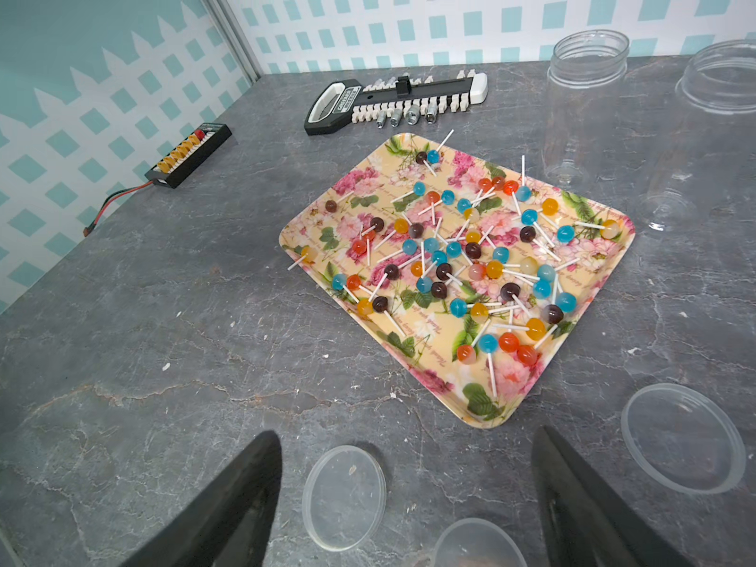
**If I tell the robot to shift its gripper leftward in the camera frame, will that help it reach the jar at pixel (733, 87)?**
no

**If the picture were flipped upside down, would the lid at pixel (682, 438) be above the jar?**
yes

